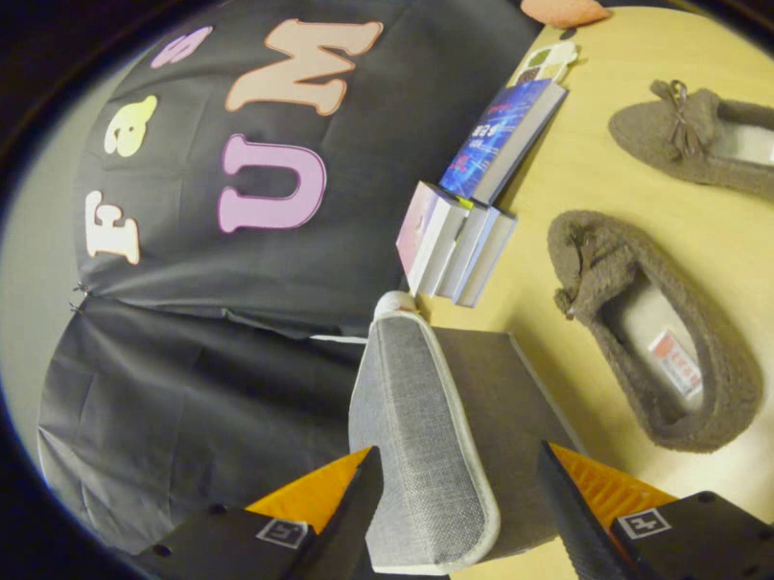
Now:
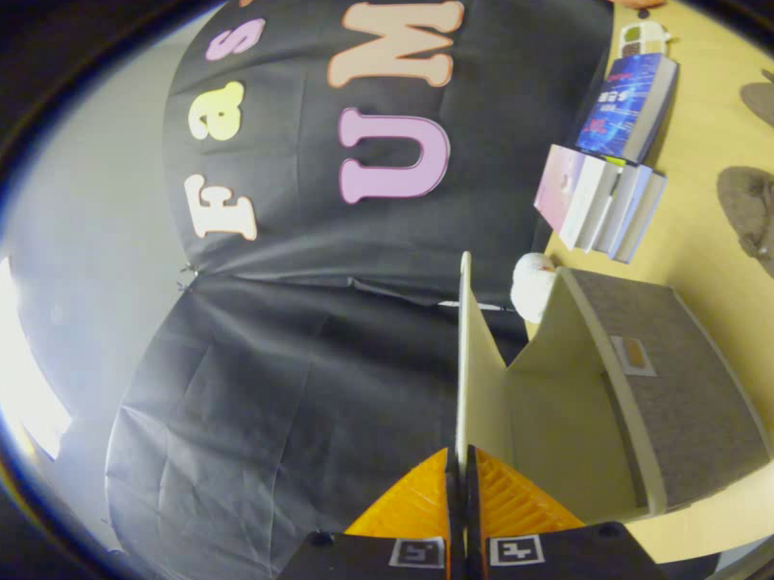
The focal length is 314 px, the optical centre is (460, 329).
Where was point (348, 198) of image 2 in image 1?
[225, 227]
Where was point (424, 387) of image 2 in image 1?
[292, 421]
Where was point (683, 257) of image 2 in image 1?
[521, 305]
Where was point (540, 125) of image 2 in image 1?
[417, 159]
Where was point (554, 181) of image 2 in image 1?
[413, 221]
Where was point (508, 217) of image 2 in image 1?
[379, 252]
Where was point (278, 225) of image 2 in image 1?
[159, 250]
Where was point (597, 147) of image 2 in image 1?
[454, 186]
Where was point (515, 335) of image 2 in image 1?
hidden
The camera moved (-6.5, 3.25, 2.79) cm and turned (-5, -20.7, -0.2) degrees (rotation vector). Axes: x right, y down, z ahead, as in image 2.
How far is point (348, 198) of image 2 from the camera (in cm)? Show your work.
Match in image 1: (225, 227)
Lens distortion: too large to triangulate
Estimated depth ≈ 78.7 cm
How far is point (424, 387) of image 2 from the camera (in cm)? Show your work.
Match in image 1: (292, 421)
Lens distortion: too large to triangulate
Estimated depth ≈ 77.8 cm
